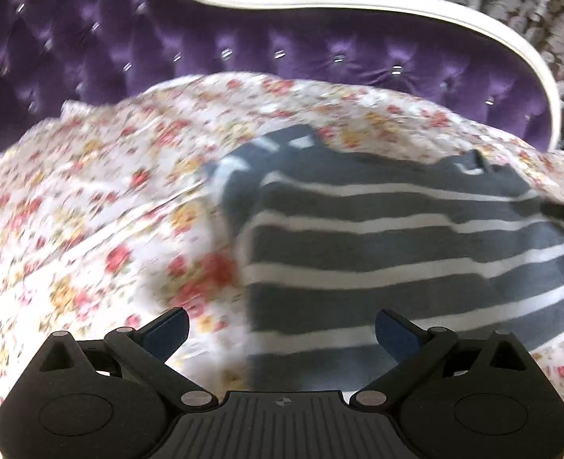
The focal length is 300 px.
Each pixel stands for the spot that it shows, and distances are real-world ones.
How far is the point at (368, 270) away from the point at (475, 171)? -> approximately 0.22 metres
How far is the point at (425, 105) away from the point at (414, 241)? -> approximately 0.32 metres
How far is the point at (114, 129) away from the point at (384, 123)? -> approximately 0.36 metres
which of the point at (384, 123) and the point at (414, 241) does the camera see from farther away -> the point at (384, 123)
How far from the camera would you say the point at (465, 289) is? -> approximately 0.17 metres
